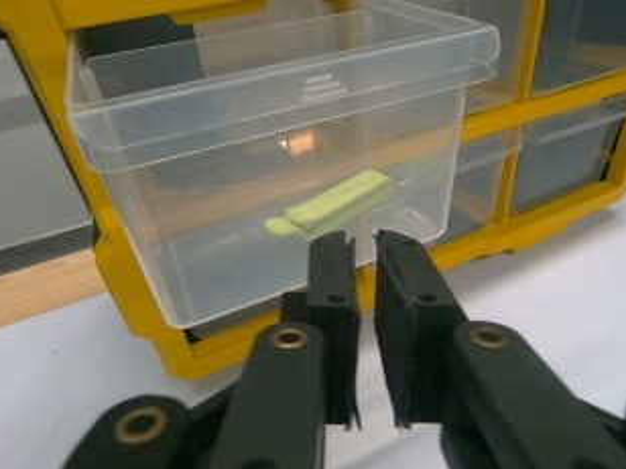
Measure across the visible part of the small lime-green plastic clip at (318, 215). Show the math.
True size ≈ 4.5 cm
Edges: (278, 235), (391, 180)
Size in pixels = √((391 - 278)² + (235 - 180)²) = 126 px
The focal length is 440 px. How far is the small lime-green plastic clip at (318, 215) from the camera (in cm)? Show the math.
Depth = focal length × true size / size in pixels = 440 × 4.5 / 126 = 15.7 cm
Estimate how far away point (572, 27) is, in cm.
26.9
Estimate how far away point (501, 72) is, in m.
0.265
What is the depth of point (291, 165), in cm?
13.9
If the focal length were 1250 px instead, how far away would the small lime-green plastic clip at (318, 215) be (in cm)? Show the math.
Depth = focal length × true size / size in pixels = 1250 × 4.5 / 126 = 44.6 cm
